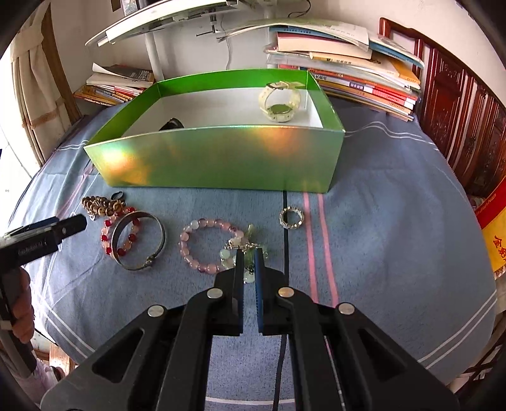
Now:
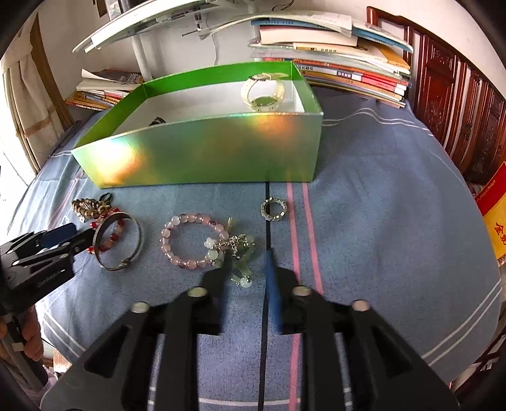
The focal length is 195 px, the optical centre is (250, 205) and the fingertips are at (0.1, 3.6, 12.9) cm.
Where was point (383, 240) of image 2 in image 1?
[390, 250]
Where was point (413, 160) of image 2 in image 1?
[419, 175]
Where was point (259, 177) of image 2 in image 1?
[276, 186]
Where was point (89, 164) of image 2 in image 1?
[101, 162]
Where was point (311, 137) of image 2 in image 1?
[331, 150]
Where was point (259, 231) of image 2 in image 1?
[278, 239]
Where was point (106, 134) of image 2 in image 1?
[118, 132]
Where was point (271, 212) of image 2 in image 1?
[288, 221]
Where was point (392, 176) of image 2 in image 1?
[400, 189]
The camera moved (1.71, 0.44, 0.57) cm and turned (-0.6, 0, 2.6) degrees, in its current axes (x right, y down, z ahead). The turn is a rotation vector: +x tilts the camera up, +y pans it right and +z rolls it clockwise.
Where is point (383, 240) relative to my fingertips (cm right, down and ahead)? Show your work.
Match in image 1: (390, 250)
Lens distortion: too large to triangulate
Estimated depth ≈ 13.5 cm
Right of the camera ≈ 11.3 cm
Down from the camera ≈ 3.0 cm
From the fingertips = (right, down, depth) − fingertips = (11.3, 3.0, 13.5) − (0.1, 3.6, 12.9) = (11.2, -0.6, 0.6) cm
Is that point where the fingertips would close? no
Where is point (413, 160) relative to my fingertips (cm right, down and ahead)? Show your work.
Match in image 1: (419, 175)
Lens distortion: too large to triangulate
Estimated depth ≈ 18.6 cm
Right of the camera ≈ 21.7 cm
Down from the camera ≈ -5.9 cm
From the fingertips = (right, down, depth) − fingertips = (21.7, -5.9, 18.6) − (0.1, 3.6, 12.9) = (21.6, -9.5, 5.7) cm
Is that point where the fingertips would close? no
